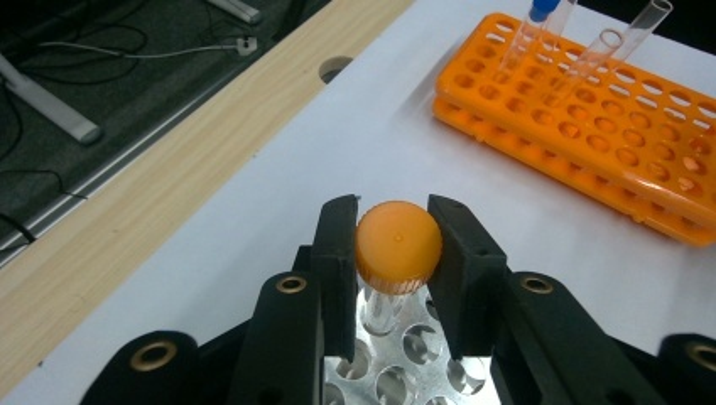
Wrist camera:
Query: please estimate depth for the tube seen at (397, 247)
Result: 8.7 centimetres
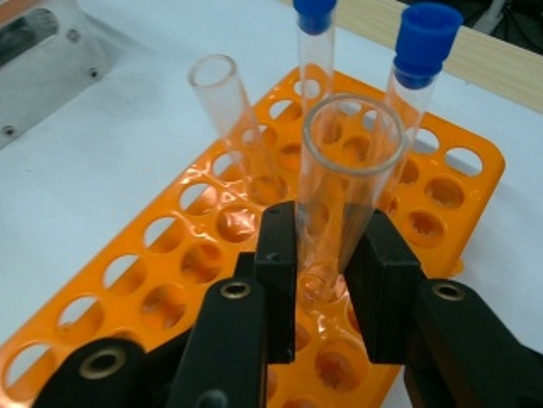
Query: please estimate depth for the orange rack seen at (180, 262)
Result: 15.3 centimetres
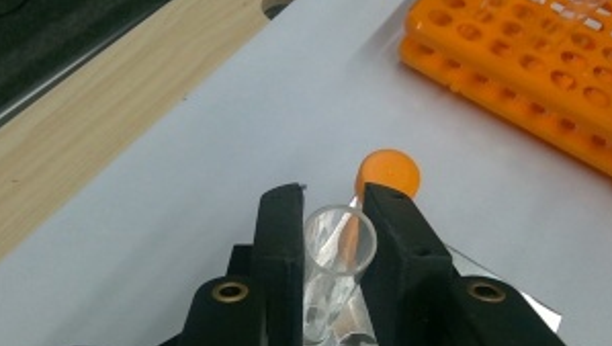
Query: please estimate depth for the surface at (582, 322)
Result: 26.2 centimetres
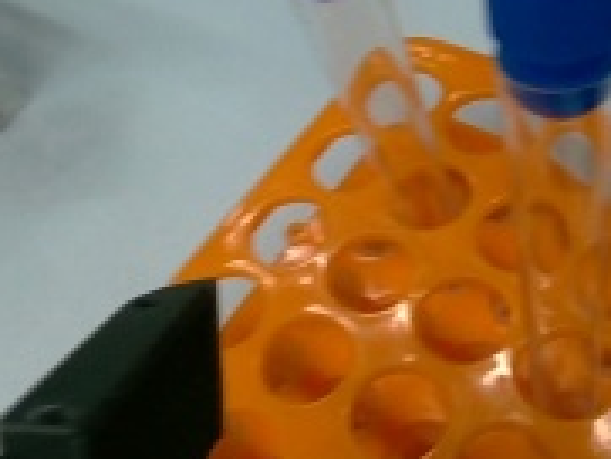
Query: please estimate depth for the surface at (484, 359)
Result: 13.2 centimetres
